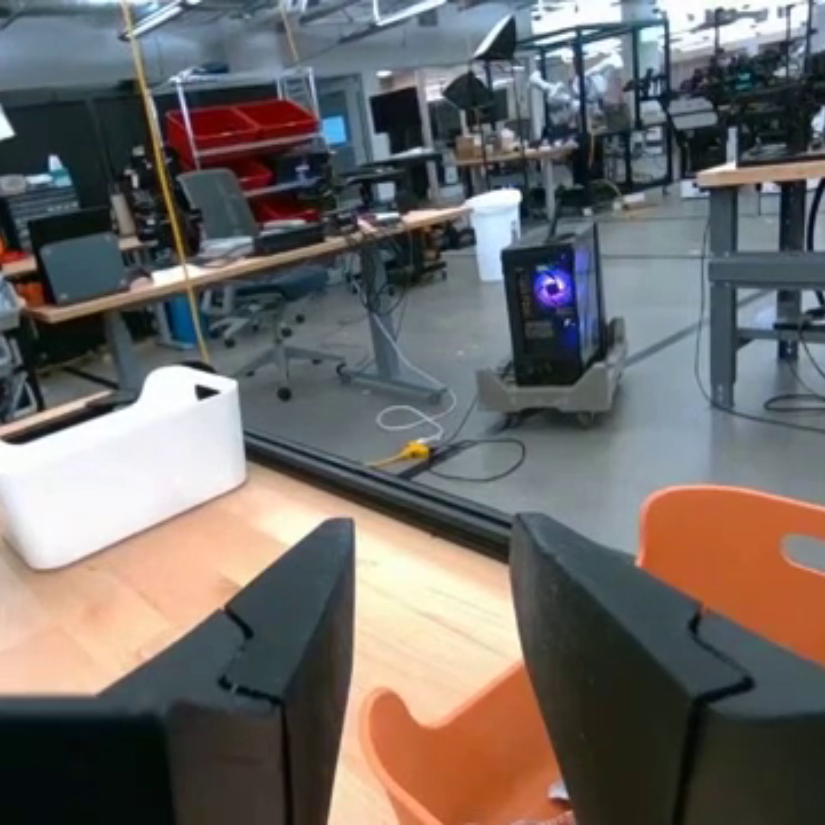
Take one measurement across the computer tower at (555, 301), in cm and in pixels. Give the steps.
Real size ≈ 52.3 cm
Endpoints: (549, 239), (564, 382)
Apparent size = √((564 - 549)² + (382 - 239)²) = 144 px
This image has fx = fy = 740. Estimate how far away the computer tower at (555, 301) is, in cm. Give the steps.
Distance from the camera = focal length · real size / apparent size = 740 · 52.3 / 144 = 268.8 cm
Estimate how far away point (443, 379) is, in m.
3.48
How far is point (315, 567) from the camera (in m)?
0.08
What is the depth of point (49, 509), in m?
0.51
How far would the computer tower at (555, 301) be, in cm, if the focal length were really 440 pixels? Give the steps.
Distance from the camera = focal length · real size / apparent size = 440 · 52.3 / 144 = 159.8 cm
